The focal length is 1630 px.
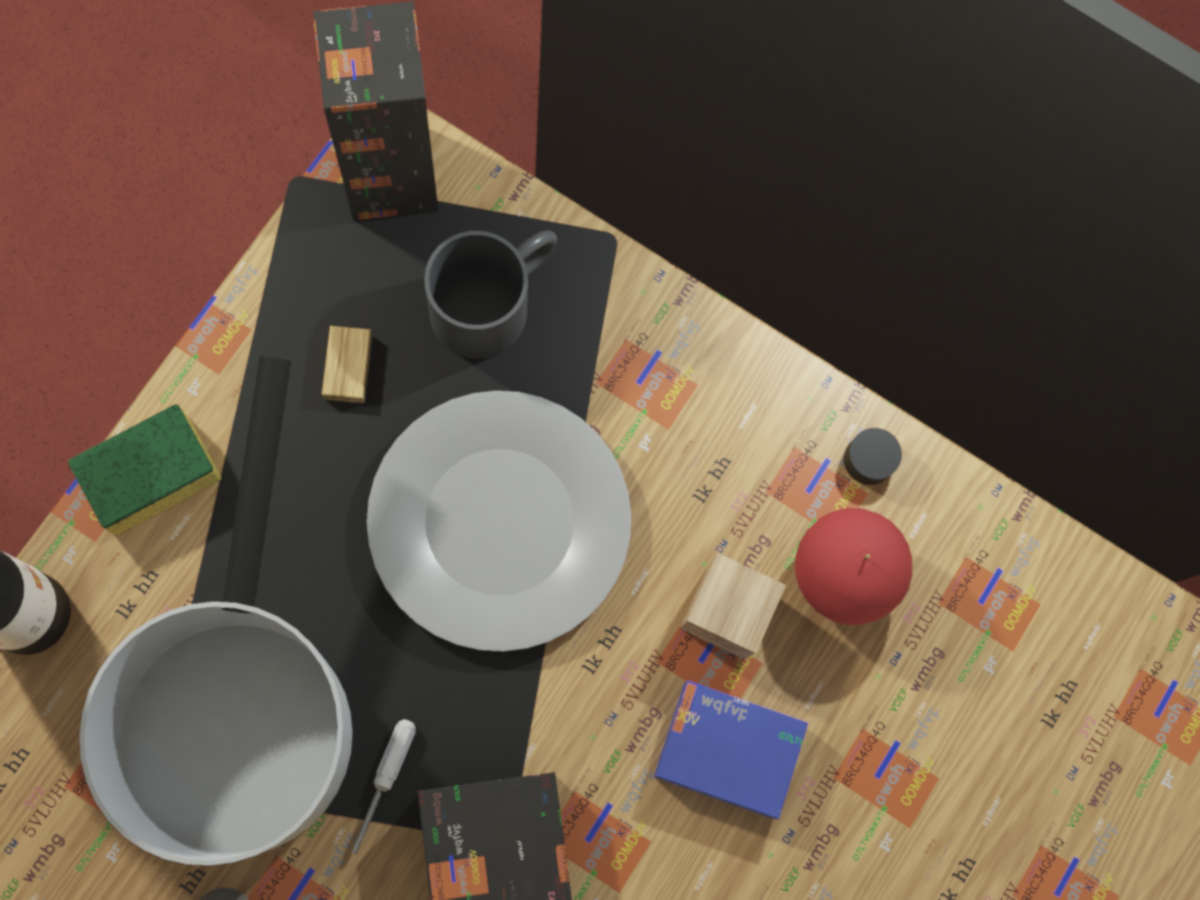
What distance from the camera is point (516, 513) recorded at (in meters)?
1.20

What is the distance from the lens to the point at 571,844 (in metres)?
1.15

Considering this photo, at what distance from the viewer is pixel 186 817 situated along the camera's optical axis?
113.9 cm

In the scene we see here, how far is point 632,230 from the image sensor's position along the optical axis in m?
2.03

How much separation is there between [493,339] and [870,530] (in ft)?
1.00

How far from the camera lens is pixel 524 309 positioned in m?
1.19

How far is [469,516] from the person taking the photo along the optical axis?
47.10 inches

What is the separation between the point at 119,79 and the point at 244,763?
1364mm

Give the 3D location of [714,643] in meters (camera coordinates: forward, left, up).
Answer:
(1.183, -0.083, -0.141)

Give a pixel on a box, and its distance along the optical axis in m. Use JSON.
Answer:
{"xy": [377, 108], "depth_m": 1.057}

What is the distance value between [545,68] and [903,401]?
0.61m

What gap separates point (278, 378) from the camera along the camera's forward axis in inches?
42.94

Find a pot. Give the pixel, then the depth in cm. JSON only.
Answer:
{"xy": [220, 702], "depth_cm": 115.8}

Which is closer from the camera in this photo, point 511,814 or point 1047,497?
point 511,814

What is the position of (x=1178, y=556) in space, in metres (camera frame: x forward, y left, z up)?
(1.913, -0.681, -0.125)

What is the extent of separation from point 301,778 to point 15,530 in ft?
3.57

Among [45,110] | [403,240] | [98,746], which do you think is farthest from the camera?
[45,110]

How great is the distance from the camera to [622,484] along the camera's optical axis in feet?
3.92

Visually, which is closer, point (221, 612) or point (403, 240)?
point (221, 612)
